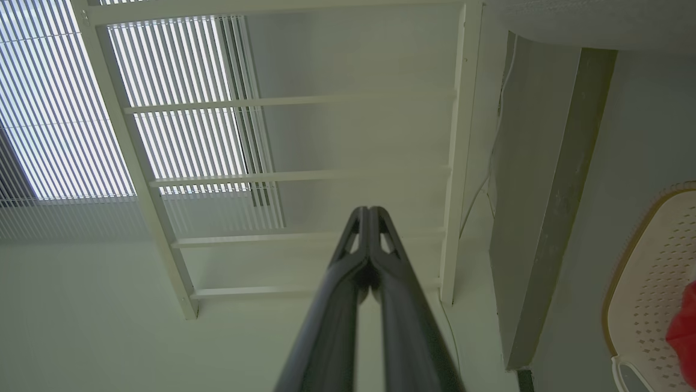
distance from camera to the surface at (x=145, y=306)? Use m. The surface at (x=145, y=306) sits about 1.083 meters away.
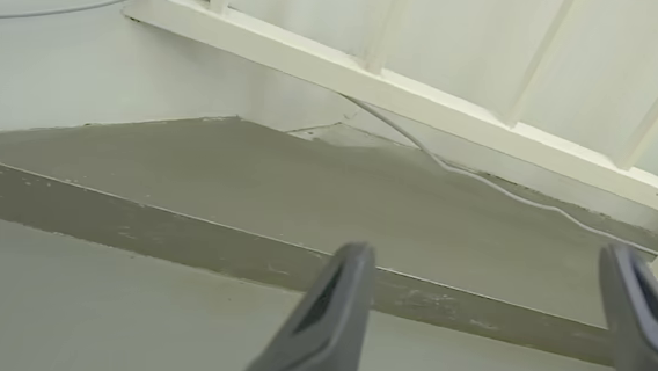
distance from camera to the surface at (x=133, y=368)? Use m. The surface at (x=133, y=368) sits about 0.623 meters away.
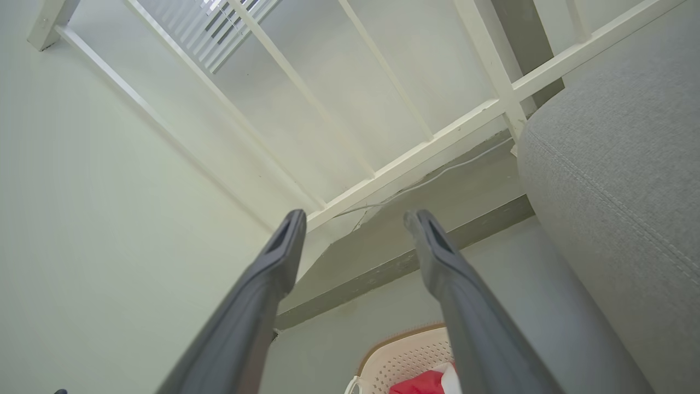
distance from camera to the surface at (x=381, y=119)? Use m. The surface at (x=381, y=119) sits about 0.969 meters away.
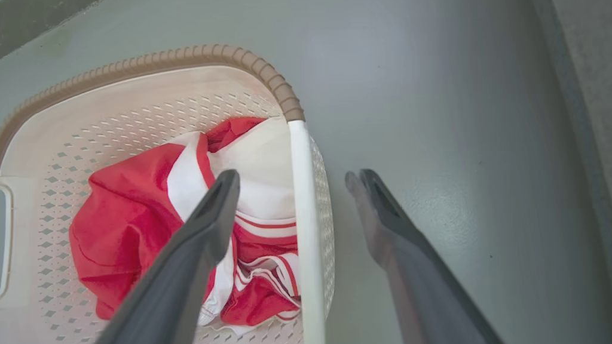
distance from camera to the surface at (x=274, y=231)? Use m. The surface at (x=274, y=231) sits about 0.235 meters away.
